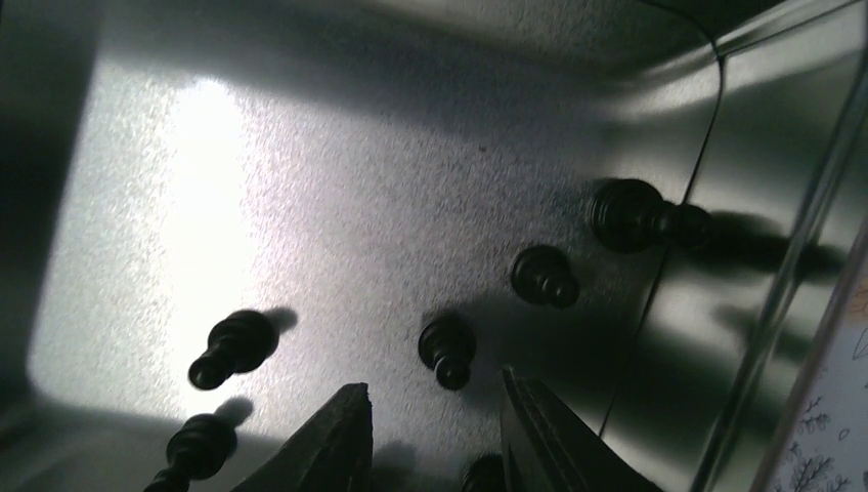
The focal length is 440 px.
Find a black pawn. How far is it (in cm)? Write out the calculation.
Position in the image: (243, 337)
Edge pixels: (196, 387), (266, 316)
Size in the image = sqrt((266 - 196)^2 + (387 - 316)^2) = 100 px
Actual size: about 2.5 cm
Depth = focal length * actual size / size in the image = 440 * 2.5 / 100 = 11.0 cm
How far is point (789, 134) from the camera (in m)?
0.094
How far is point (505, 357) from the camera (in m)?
0.124
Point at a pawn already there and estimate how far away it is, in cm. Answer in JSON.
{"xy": [200, 448], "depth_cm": 11.5}
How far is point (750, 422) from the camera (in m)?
0.084
